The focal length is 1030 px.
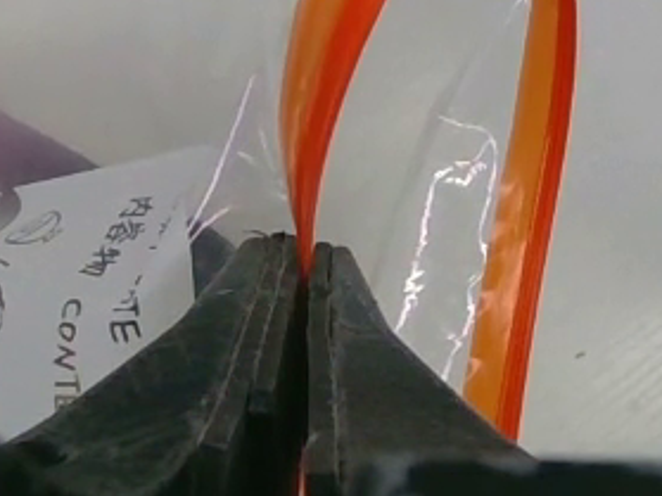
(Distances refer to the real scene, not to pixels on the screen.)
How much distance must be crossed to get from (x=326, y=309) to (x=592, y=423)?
29.2cm

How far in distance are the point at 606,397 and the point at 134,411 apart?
1.077ft

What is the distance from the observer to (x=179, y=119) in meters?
0.373

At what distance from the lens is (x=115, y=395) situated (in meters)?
0.091

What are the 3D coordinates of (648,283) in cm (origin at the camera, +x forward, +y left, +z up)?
(40.7, -12.5, -1.3)

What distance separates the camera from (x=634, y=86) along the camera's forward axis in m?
0.427

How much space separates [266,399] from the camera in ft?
0.327

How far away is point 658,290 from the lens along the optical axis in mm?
407

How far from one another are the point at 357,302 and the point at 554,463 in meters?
0.084

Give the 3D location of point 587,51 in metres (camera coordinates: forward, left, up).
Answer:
(0.426, -0.108, 0.083)

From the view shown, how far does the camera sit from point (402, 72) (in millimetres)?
396

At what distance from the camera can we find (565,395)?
38.7cm

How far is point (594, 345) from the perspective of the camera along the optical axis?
395 millimetres

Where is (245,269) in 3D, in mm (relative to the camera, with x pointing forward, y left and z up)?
(132, 11, -2)

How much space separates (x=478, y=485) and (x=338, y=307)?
8.2cm

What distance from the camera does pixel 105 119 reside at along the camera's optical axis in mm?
367
